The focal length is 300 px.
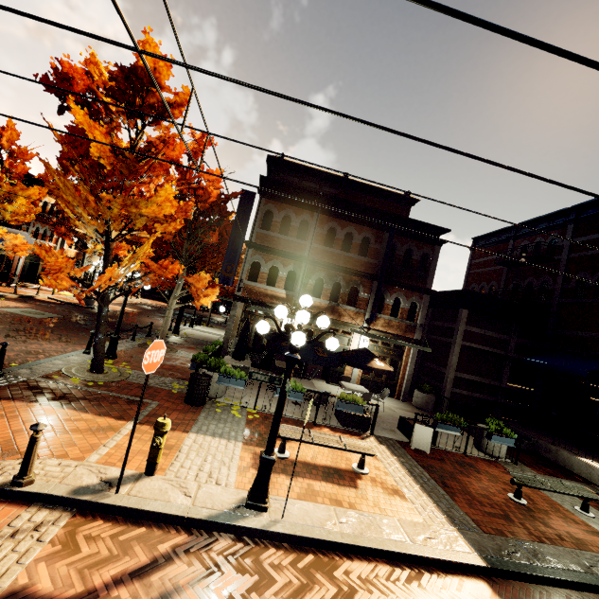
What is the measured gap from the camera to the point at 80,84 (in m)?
7.89

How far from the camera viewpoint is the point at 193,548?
13.8 feet

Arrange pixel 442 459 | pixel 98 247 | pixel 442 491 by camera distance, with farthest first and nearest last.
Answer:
pixel 98 247 > pixel 442 459 > pixel 442 491

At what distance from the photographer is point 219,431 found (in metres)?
7.58

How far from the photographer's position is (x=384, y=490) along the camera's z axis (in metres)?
6.76

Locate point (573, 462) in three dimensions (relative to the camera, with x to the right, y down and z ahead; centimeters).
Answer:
(1047, 621, 1159)

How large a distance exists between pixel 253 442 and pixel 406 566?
13.0 feet

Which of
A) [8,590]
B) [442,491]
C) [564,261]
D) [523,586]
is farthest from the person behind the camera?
[564,261]

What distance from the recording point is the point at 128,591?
3427 mm

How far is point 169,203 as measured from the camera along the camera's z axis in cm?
920

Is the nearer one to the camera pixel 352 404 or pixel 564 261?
pixel 352 404

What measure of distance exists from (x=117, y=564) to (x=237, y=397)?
679cm

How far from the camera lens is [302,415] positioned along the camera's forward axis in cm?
1027

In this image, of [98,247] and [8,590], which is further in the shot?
[98,247]

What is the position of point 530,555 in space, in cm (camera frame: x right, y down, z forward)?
(429, 476, 564)

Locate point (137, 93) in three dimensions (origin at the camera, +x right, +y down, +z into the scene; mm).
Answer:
(-5181, -6610, 9666)

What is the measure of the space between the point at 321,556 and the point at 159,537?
7.83ft

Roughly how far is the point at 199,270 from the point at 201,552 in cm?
1792

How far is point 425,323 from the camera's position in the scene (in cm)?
1949

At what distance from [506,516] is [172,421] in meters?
8.18

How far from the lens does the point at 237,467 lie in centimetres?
624

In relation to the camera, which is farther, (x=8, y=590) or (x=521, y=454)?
(x=521, y=454)

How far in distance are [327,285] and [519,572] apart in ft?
41.2
